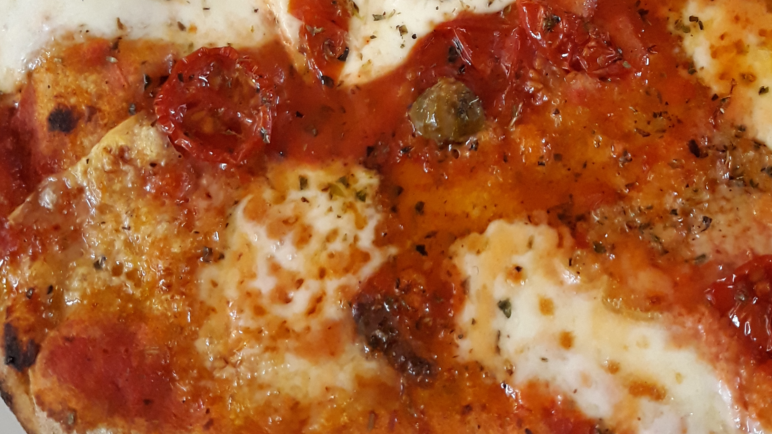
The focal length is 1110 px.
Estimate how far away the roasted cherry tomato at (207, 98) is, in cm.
21.8
